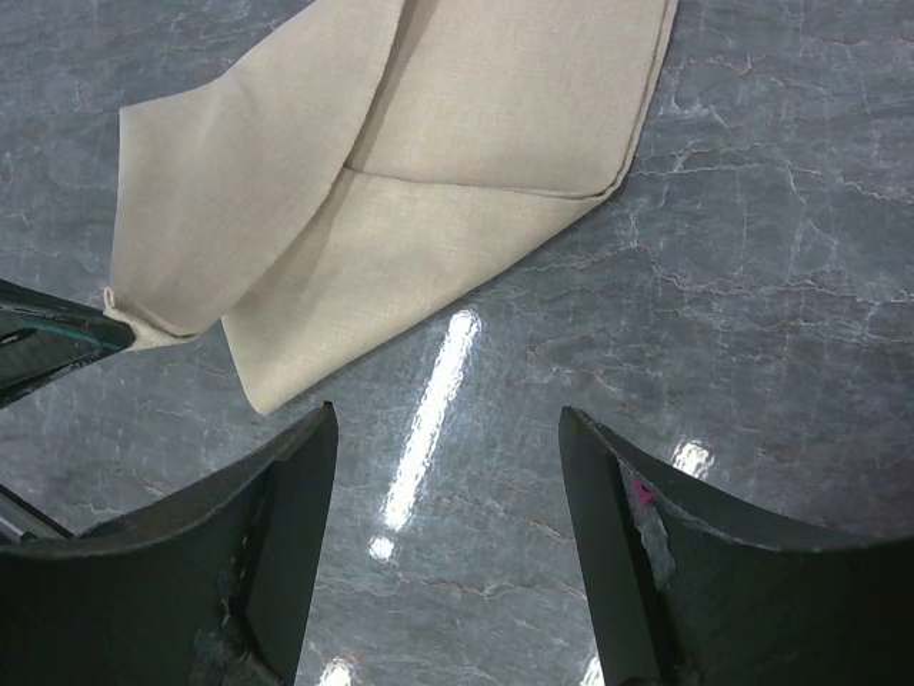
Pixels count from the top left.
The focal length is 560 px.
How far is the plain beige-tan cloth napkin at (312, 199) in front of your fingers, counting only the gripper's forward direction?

21.4 cm

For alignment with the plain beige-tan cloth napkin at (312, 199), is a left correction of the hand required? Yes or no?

yes

